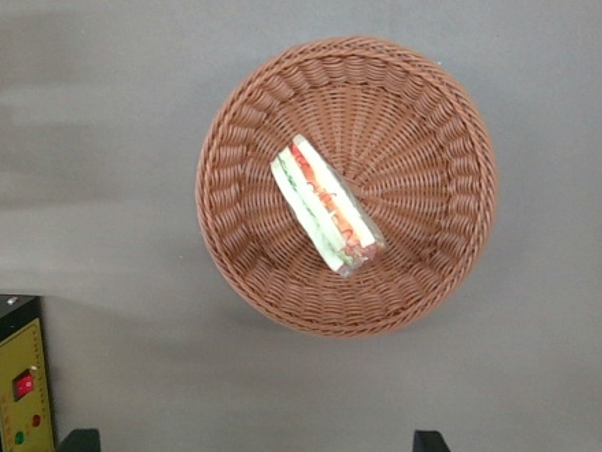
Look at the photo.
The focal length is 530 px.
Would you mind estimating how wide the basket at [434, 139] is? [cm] around 29.1 centimeters
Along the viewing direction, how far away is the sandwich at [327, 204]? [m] around 0.481 meters
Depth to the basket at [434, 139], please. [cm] around 54.0 centimeters
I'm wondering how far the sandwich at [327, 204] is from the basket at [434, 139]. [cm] around 14.6 centimeters
